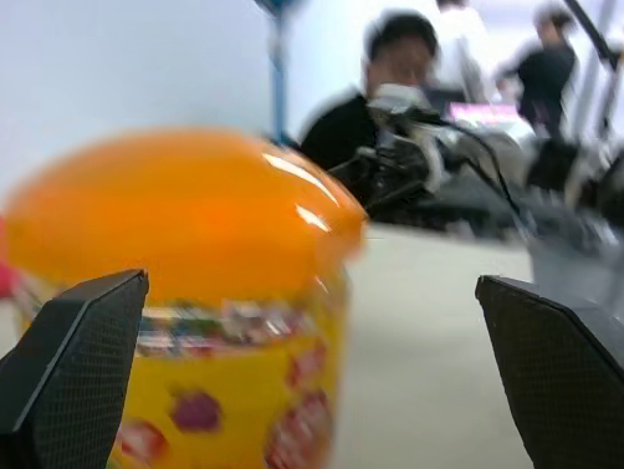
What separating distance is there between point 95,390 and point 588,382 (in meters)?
0.071

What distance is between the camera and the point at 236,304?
0.136 metres

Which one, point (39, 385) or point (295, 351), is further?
point (295, 351)

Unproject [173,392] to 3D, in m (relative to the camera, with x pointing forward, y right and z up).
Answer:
(0.137, -0.040, -0.046)

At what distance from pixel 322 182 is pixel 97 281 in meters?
0.108

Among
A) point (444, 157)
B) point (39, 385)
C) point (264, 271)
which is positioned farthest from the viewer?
point (444, 157)

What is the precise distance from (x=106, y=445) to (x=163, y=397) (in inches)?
2.56

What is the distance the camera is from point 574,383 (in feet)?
0.233

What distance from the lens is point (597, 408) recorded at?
6.7 cm

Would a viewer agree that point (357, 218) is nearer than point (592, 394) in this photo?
No

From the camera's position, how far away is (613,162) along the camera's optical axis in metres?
0.411

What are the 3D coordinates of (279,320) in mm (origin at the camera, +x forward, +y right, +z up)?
(143, -10, -25)

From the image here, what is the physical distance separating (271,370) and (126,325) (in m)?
0.067

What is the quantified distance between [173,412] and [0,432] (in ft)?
0.301

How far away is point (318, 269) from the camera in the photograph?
15.0 cm

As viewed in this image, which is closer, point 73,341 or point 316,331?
point 73,341

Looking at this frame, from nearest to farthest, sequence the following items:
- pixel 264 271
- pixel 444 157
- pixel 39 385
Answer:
pixel 39 385 → pixel 264 271 → pixel 444 157

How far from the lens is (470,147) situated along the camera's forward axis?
43.6 centimetres

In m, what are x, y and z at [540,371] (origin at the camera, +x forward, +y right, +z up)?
(0.080, 0.037, -0.022)

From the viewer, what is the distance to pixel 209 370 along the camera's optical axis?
138 millimetres

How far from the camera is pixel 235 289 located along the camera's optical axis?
136 mm

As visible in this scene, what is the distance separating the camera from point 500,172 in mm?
435

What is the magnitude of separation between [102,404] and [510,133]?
1.431ft
